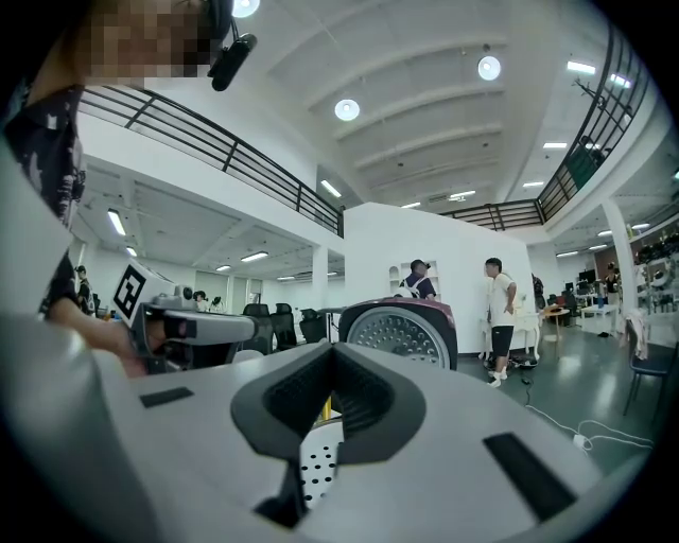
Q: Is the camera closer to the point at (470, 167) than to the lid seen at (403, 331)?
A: No
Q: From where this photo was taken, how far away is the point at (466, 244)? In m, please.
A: 2.629 m
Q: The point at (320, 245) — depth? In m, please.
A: 3.392 m
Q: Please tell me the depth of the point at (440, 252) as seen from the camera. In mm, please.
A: 2825 mm
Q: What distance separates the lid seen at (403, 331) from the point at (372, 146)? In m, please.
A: 6.481 m
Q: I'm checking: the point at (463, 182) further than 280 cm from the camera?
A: Yes
